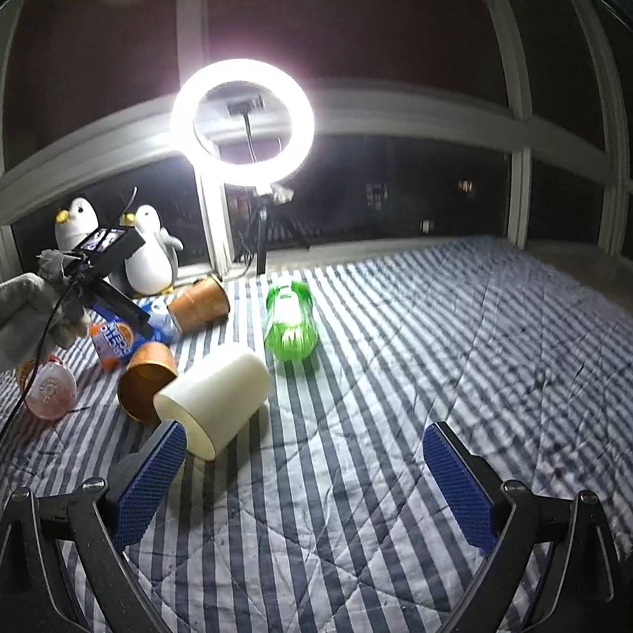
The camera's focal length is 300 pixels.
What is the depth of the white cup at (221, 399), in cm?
26.9
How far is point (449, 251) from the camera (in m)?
0.596
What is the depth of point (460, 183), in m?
0.698
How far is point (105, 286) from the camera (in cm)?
28.1
